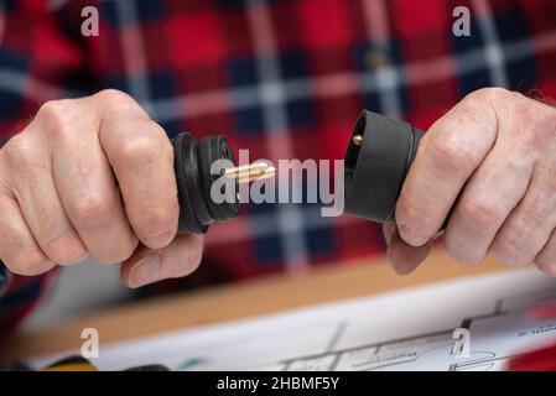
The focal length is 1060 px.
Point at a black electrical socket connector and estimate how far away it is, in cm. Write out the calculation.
Position in the image: (378, 165)
Endpoints: (365, 218), (389, 119)
Span in the image = sqrt((389 - 365)^2 + (218 - 119)^2) = 102 px
True span: about 3.9 cm
Distance from the camera = focal length * true span / span in the image = 1060 * 3.9 / 102 = 40.5 cm
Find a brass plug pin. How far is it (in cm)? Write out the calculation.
Position in the image: (250, 172)
Endpoints: (224, 175), (275, 170)
Span in the image = sqrt((275 - 224)^2 + (175 - 170)^2) = 51 px
True span: about 2.0 cm
Distance from the camera = focal length * true span / span in the image = 1060 * 2.0 / 51 = 41.6 cm
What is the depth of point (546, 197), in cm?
41.7
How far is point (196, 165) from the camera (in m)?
0.408
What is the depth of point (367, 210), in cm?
41.1
